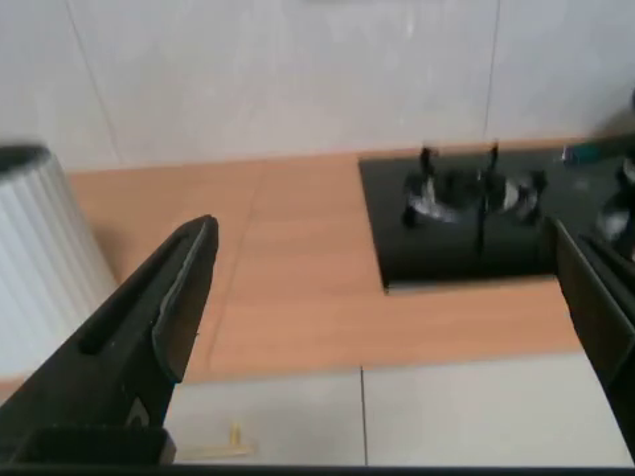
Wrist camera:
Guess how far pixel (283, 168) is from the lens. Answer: ~836 mm
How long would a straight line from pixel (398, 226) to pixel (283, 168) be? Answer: ~301 mm
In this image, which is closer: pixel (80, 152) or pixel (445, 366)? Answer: pixel (445, 366)
